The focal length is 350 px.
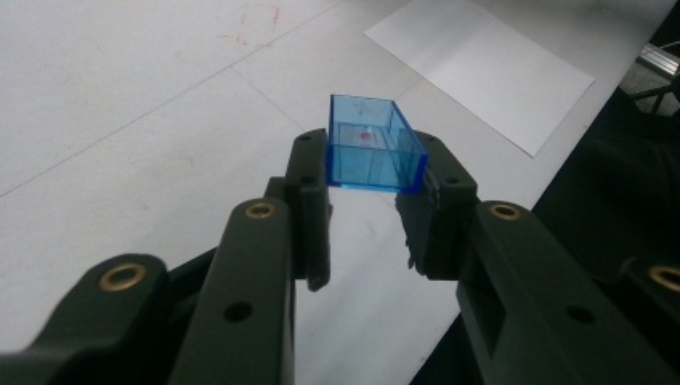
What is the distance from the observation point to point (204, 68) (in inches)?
8.76

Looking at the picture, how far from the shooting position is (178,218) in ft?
0.574

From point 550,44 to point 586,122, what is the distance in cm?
7.9

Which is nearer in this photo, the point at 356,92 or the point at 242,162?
the point at 242,162

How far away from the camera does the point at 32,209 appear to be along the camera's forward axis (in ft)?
0.549

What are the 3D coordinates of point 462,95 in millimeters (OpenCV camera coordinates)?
(85, -68, 241)

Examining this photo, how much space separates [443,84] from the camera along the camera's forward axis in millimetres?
243

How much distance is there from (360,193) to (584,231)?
13.8cm

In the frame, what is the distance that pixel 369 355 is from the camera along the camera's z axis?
0.518ft

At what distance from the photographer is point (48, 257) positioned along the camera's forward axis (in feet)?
0.520

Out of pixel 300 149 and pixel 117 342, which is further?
pixel 300 149

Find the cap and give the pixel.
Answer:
[372,145]

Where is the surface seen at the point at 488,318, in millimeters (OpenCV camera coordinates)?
(32, 27, 74)

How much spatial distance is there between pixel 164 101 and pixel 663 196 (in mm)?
305

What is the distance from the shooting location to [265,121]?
0.210 meters

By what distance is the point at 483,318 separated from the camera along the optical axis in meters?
0.075

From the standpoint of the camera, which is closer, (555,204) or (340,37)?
(555,204)

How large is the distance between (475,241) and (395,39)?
0.720 feet
